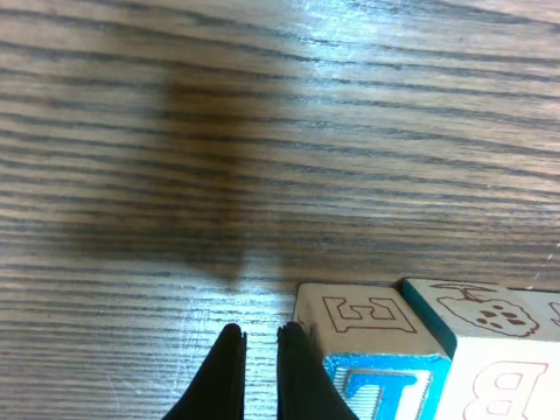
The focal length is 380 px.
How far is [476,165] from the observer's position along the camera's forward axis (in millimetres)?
104

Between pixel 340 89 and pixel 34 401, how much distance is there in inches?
5.16

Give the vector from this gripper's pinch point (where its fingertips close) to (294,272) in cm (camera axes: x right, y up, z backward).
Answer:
(1.1, 1.6, -1.4)

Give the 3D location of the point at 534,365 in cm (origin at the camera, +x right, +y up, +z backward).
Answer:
(5.7, -3.5, -8.8)

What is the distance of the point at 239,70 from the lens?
0.297ft

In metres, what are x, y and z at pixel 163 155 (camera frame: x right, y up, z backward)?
(-0.030, 0.014, -0.095)

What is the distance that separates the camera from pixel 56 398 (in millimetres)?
115

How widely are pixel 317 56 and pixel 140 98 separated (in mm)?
44

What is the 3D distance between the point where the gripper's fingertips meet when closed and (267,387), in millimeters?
35

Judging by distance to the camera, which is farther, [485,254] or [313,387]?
[485,254]

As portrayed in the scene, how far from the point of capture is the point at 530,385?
89mm

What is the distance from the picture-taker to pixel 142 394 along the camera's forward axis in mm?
117

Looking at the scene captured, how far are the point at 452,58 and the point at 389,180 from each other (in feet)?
0.108

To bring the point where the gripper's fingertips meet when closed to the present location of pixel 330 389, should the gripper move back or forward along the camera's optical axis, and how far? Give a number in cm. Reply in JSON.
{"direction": "back", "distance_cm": 3.1}

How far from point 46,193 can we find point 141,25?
4.9 centimetres

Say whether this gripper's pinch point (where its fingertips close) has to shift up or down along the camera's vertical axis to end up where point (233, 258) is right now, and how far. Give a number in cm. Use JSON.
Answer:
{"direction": "up", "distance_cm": 2.0}

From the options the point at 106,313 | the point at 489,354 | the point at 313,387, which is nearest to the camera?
the point at 313,387

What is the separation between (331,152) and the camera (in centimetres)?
9.9

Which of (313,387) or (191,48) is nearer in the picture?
(313,387)

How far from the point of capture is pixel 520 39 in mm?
95

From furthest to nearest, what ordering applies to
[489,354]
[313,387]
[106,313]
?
[106,313], [489,354], [313,387]

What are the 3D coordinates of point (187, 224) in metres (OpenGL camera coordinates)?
(-0.025, -0.004, -0.101)

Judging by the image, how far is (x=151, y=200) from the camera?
0.322 ft

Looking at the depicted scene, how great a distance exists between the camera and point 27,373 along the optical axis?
4.37 inches

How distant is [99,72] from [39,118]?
1.9 centimetres

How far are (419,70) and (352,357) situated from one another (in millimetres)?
70
